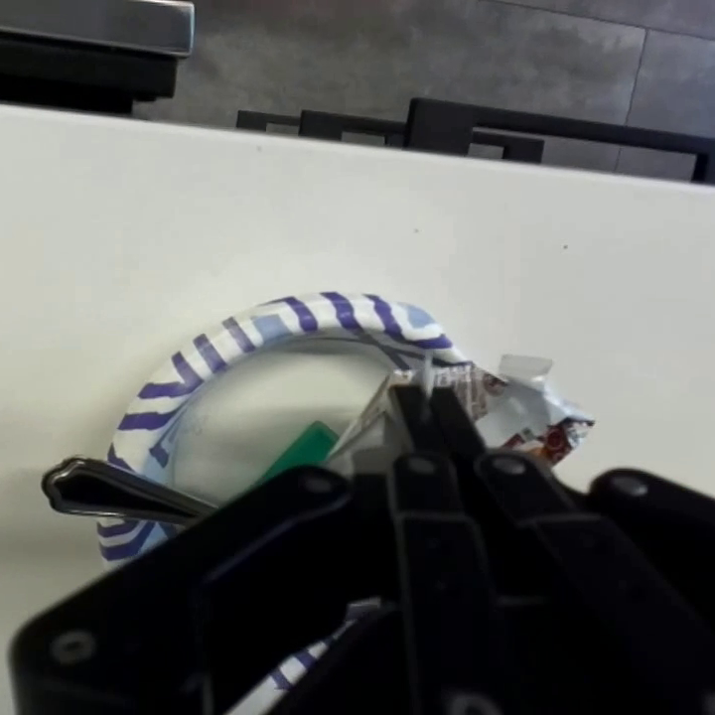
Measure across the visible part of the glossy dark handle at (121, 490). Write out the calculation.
Actual size ≈ 4.8 cm
Opposite edges: (41, 482), (200, 499)
Apparent size = √((200 − 41)² + (499 − 482)²) = 160 px
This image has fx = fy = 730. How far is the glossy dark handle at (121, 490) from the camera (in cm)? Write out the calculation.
Distance from the camera = focal length × actual size / apparent size = 730 × 4.8 / 160 = 21.9 cm
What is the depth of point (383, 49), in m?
1.125
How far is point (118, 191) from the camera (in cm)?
24.1
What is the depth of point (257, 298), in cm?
26.1
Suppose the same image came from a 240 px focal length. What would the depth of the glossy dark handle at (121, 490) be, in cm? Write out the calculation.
Distance from the camera = focal length × actual size / apparent size = 240 × 4.8 / 160 = 7.2 cm
